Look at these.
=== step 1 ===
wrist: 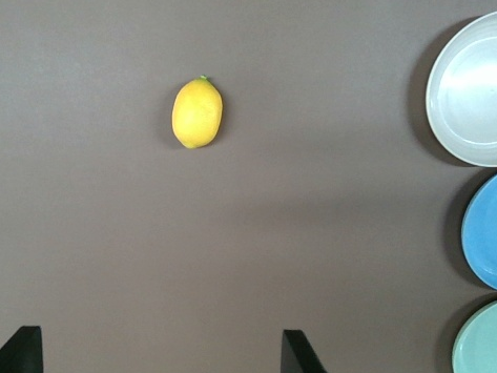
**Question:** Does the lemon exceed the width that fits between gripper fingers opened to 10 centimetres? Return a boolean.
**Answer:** False

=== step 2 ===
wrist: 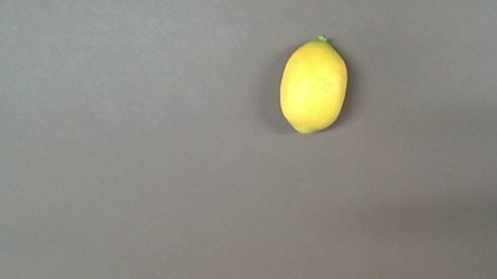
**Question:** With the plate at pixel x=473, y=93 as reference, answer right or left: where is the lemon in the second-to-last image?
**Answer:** left

